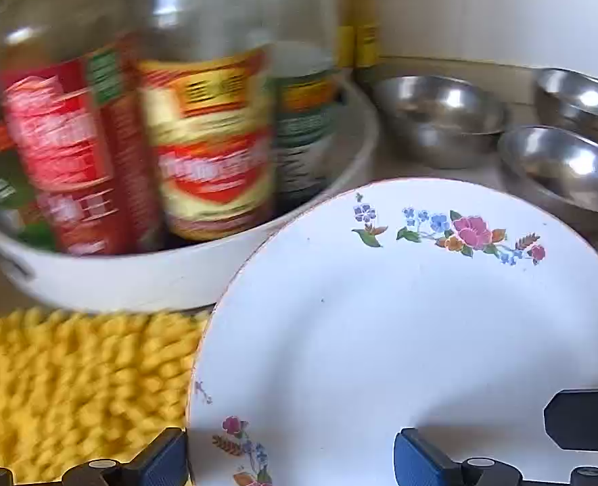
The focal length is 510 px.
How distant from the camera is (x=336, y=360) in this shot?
16.2cm

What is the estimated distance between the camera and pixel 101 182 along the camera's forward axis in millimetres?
228

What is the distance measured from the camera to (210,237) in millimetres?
272

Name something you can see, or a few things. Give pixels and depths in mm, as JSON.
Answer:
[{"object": "white bottle rack", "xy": [178, 270], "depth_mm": 260}, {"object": "yellow shaggy mat", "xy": [28, 399], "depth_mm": 234}]

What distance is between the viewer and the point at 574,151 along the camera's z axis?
1.196ft

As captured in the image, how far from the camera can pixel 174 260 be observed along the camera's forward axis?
0.839 ft

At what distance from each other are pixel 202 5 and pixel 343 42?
0.243m

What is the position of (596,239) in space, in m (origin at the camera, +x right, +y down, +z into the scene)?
(0.212, -0.010, 0.321)

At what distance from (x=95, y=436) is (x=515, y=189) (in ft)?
0.994

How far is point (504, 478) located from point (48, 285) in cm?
26.4

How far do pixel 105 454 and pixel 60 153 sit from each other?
0.460ft

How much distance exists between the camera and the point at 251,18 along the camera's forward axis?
220mm

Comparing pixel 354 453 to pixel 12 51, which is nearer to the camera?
pixel 354 453

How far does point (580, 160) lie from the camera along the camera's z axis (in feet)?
1.191

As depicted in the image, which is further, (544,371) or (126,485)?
(544,371)

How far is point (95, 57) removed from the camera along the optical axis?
0.192 m

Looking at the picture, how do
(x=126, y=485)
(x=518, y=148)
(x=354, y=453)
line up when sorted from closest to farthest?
(x=126, y=485)
(x=354, y=453)
(x=518, y=148)

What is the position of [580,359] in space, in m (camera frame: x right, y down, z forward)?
(0.100, 0.038, 0.157)
